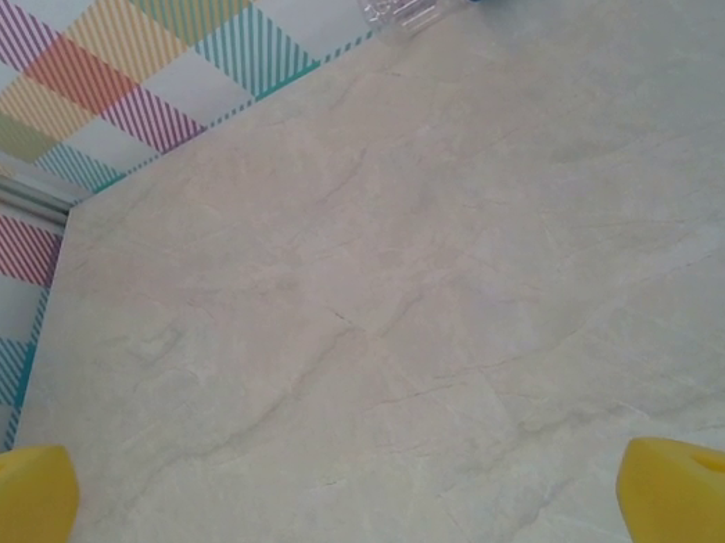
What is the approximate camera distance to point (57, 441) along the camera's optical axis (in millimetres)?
598

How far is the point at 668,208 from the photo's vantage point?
0.955 feet

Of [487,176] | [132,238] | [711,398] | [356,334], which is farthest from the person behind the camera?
[132,238]

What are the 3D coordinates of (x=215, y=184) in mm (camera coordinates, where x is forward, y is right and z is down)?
(561, -154, -90)

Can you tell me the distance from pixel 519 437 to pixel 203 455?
267 millimetres

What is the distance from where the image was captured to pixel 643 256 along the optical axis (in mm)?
291

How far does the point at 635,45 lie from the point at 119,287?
0.549m

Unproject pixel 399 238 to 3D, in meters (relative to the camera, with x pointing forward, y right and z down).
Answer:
(0.392, 0.026, -0.023)

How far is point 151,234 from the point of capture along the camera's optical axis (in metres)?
0.608

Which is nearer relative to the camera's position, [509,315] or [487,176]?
[509,315]

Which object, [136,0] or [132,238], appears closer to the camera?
[136,0]

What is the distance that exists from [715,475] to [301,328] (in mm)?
359

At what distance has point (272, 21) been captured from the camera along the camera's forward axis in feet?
1.613

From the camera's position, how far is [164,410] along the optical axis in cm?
49.3

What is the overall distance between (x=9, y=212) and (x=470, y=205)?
71.5 cm

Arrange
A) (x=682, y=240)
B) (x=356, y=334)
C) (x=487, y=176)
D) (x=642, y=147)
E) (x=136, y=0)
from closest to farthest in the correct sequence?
(x=682, y=240) → (x=642, y=147) → (x=487, y=176) → (x=356, y=334) → (x=136, y=0)

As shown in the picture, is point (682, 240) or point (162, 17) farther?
point (162, 17)

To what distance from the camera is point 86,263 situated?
0.687 meters

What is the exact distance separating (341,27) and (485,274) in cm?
29.2

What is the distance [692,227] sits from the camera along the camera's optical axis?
0.282 m

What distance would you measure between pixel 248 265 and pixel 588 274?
11.38 inches

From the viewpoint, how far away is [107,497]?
0.504m

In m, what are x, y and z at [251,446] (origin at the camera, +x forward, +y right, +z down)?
(0.414, -0.085, 0.134)
